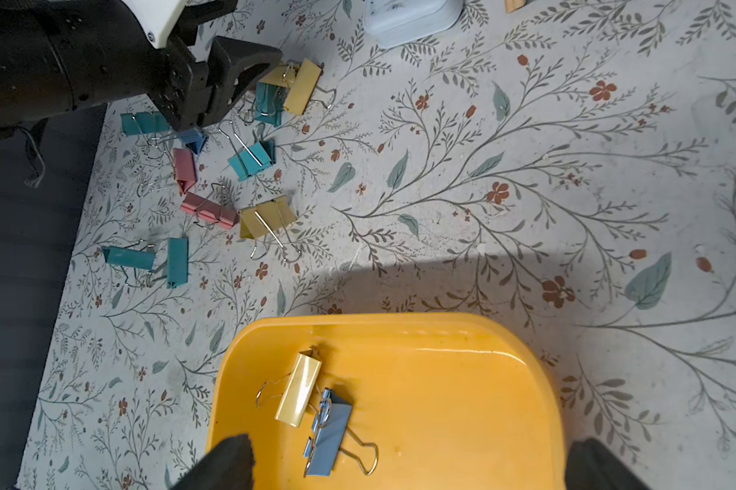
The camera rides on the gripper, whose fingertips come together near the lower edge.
Determine the left-right offset of the yellow binder clip from the fingertips. Use mm. A rough figure will do. Spell it out.
Left by ninety millimetres.
How far ahead along the tool axis is the yellow binder clip from the TCP (mm)? A rough figure will do. Spell it out.
One hundred sixty-two millimetres.
